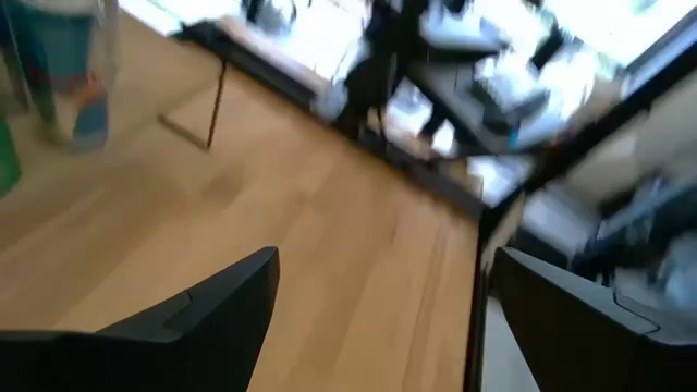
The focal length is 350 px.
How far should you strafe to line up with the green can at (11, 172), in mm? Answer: 261 to the left
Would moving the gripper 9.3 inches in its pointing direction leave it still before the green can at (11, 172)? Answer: No.
